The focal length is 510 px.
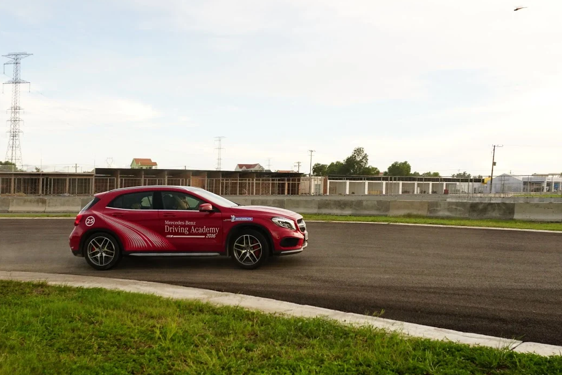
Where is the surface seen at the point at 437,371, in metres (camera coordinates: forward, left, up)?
(4.18, -1.28, -1.51)

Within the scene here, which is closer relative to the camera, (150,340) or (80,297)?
(150,340)

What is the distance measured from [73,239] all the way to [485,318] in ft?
25.4

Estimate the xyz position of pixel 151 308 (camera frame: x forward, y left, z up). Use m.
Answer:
(6.25, 1.59, -1.49)

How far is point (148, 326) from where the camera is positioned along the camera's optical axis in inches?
215

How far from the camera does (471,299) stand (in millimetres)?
7162

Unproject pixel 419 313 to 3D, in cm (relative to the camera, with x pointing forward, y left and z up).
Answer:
(644, -174, -159)

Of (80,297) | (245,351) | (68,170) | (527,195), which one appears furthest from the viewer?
(68,170)

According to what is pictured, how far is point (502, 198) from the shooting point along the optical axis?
43843 mm

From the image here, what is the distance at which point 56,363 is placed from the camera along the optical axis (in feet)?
14.2

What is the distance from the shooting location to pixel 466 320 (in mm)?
6099

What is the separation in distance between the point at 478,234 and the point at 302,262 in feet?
23.6

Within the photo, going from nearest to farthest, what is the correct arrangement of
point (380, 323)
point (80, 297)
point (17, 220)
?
point (380, 323) < point (80, 297) < point (17, 220)

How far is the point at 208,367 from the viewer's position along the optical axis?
4233 mm

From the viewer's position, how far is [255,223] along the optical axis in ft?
32.7

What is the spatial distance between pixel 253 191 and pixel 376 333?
59.8 m

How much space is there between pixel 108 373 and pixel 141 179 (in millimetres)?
63108

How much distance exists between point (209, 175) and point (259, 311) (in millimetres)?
66366

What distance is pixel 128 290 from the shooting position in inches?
306

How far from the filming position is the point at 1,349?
4.66 m

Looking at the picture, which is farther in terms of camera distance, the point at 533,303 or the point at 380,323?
the point at 533,303

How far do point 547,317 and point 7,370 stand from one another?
5.86 metres

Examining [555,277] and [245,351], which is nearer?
[245,351]
